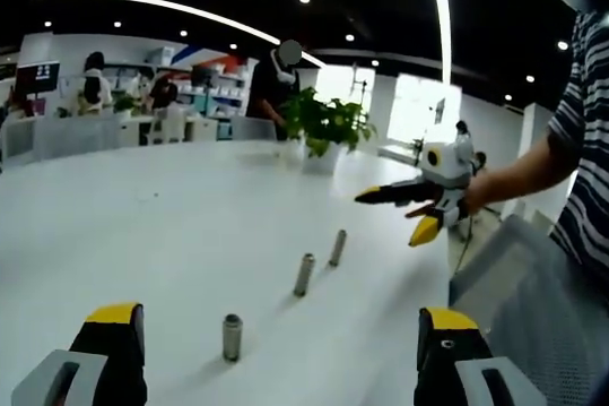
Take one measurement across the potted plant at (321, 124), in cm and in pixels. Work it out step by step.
Actual span ≈ 26.9 cm
Edges: (296, 96), (342, 147)
Span in the image = √((342 − 296)² + (147 − 96)²) = 69 px
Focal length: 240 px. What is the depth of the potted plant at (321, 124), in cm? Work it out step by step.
Depth = focal length × actual span ÷ span in the image = 240 × 26.9 ÷ 69 = 93.6 cm
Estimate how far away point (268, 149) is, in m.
1.233
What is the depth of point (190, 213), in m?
0.436
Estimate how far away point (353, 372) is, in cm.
17.6
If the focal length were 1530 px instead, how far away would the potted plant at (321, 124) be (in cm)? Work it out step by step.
Depth = focal length × actual span ÷ span in the image = 1530 × 26.9 ÷ 69 = 596.5 cm
